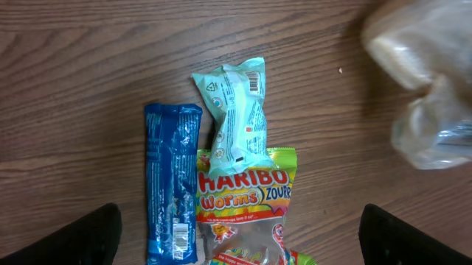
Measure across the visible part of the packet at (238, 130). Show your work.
Real size ≈ 11.9 cm
Edge pixels: (227, 65), (245, 168)
Size in the image = sqrt((245 - 227)^2 + (168 - 65)^2) = 105 px
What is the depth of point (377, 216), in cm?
8.1
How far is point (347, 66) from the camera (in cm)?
31.9
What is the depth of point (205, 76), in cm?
25.0
